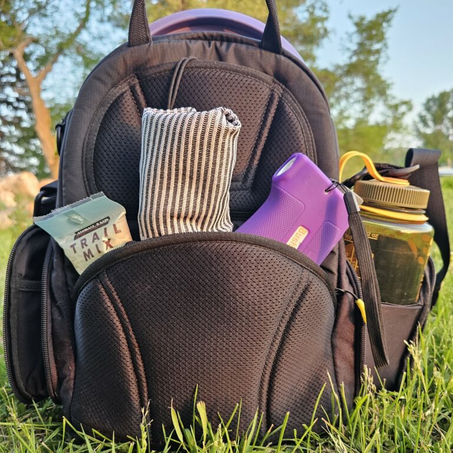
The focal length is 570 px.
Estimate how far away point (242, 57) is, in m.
0.61
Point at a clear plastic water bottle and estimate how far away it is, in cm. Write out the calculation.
Pixel: (395, 237)
Opposite edges: (387, 183), (404, 304)
Size in pixels = √((404 − 387)² + (304 − 183)²) = 122 px
Physical size ≈ 13.2 cm
Depth = focal length × physical size ÷ size in pixels = 570 × 13.2 ÷ 122 = 61.7 cm
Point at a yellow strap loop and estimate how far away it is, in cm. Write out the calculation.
Pixel: (368, 168)
Opposite edges: (341, 156), (409, 184)
Size in pixels = √((409 − 341)² + (184 − 156)²) = 74 px
Physical size ≈ 7.8 cm
Depth = focal length × physical size ÷ size in pixels = 570 × 7.8 ÷ 74 = 60.1 cm
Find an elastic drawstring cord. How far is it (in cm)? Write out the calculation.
Pixel: (177, 80)
Opposite edges: (167, 108), (186, 56)
Size in pixels = √((186 − 167)² + (108 − 56)²) = 55 px
Physical size ≈ 5.6 cm
Depth = focal length × physical size ÷ size in pixels = 570 × 5.6 ÷ 55 = 58.0 cm
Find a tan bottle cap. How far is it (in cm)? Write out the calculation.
Pixel: (392, 194)
Opposite edges: (354, 188), (427, 200)
Size in pixels = √((427 − 354)² + (200 − 188)²) = 74 px
Physical size ≈ 7.9 cm
Depth = focal length × physical size ÷ size in pixels = 570 × 7.9 ÷ 74 = 60.9 cm
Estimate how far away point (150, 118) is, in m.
0.54
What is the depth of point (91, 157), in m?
0.59
